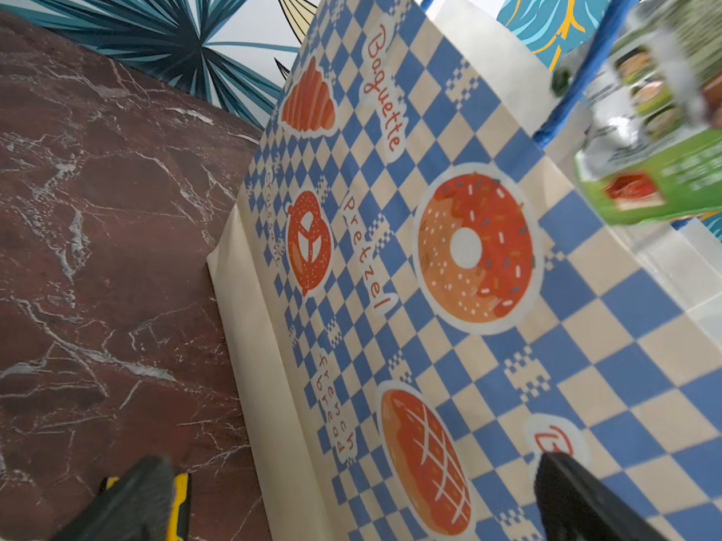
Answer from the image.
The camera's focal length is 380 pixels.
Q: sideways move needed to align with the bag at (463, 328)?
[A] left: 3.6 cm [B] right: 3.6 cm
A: B
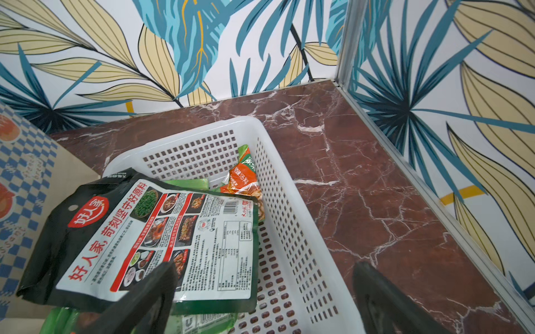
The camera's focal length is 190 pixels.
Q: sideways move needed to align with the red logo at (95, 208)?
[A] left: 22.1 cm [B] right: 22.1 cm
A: A
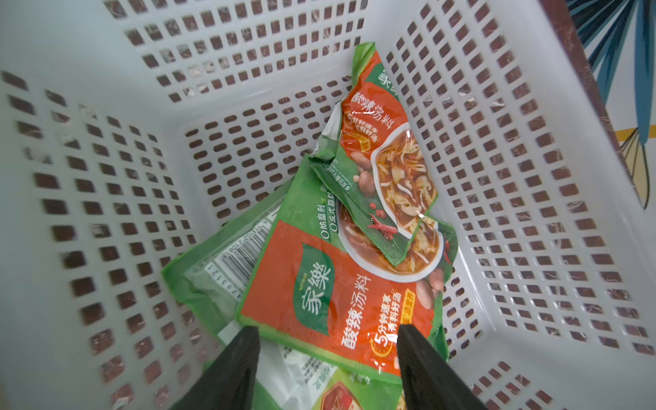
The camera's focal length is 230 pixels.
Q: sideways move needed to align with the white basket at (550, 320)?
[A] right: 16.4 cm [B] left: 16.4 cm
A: A
